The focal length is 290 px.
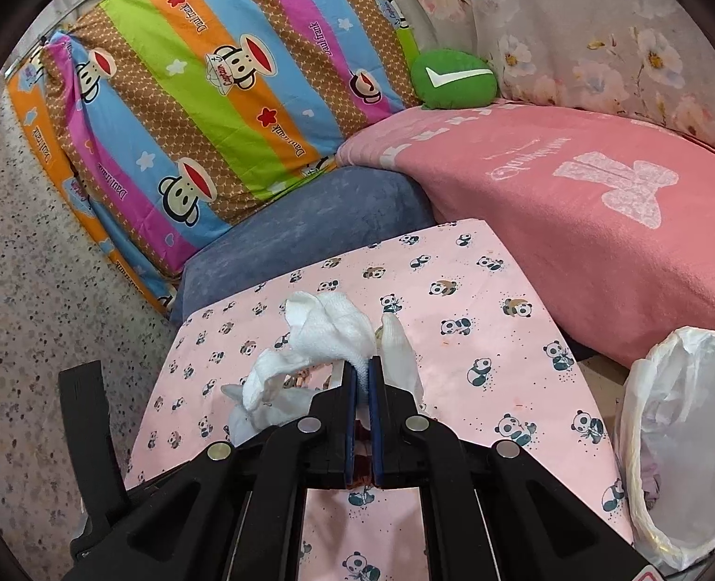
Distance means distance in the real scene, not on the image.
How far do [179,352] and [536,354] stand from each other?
604mm

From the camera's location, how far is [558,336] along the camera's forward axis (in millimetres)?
242

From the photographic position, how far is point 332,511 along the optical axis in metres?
0.204

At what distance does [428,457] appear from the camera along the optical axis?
6.1cm

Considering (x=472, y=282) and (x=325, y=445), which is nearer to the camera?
(x=325, y=445)

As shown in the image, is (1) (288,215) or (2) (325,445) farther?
(1) (288,215)

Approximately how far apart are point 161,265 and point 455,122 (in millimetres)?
1055

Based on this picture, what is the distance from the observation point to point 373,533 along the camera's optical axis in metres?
0.178

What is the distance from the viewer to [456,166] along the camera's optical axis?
52.9 cm

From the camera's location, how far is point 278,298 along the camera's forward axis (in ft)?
1.588

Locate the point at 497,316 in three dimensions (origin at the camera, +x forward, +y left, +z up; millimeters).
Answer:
(293, -155, -28)

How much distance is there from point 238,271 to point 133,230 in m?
0.456

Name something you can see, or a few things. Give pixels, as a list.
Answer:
- white plastic bag (679, 429)

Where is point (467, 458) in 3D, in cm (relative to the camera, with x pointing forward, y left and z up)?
(6.2, -2.8, -4.3)

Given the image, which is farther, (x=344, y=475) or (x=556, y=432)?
(x=556, y=432)

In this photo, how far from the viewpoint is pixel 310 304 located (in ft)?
0.487

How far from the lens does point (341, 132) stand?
0.946 meters

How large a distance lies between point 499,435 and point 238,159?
0.956 meters
